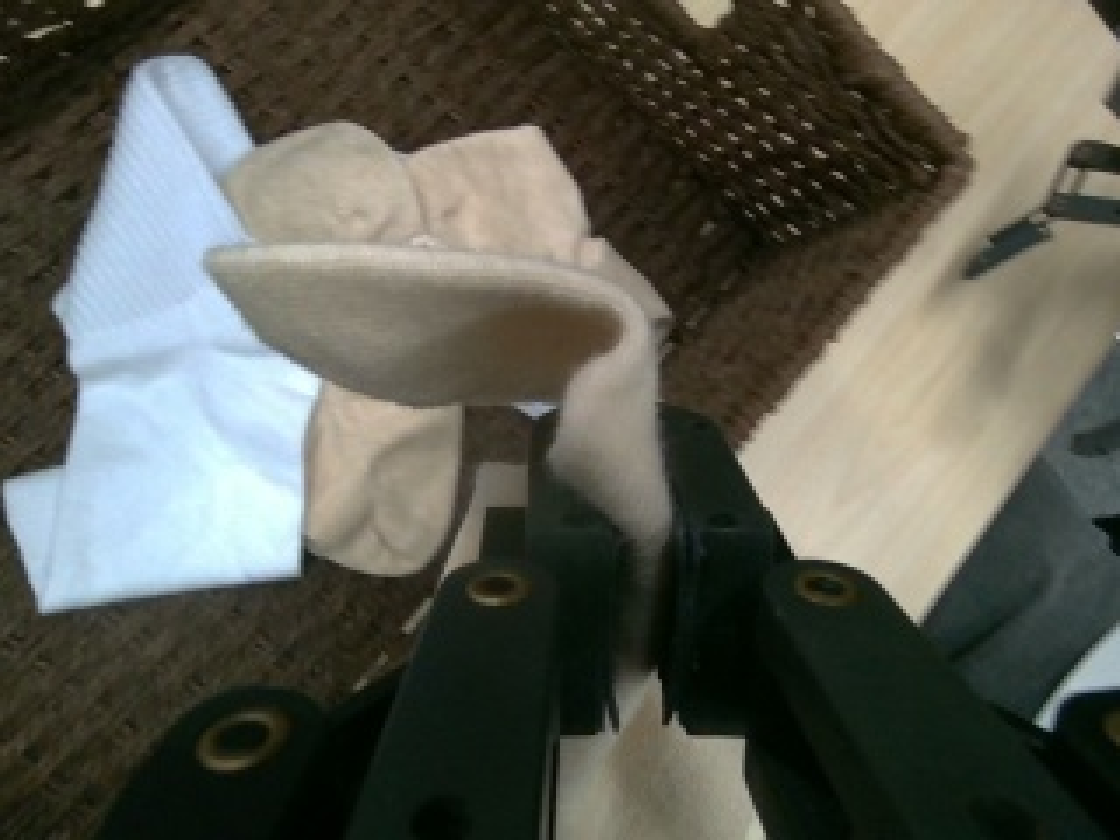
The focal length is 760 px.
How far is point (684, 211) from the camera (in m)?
0.340
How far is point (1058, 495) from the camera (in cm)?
48.4
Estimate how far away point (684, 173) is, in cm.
34.1
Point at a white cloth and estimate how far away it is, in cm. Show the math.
Position in the image: (166, 516)
Opposite edges: (145, 595), (197, 62)
Apparent size = √((197 − 145)² + (595 − 62)²) = 536 px
True size ≈ 19.0 cm
Depth = focal length × true size / apparent size = 760 × 19.0 / 536 = 26.9 cm
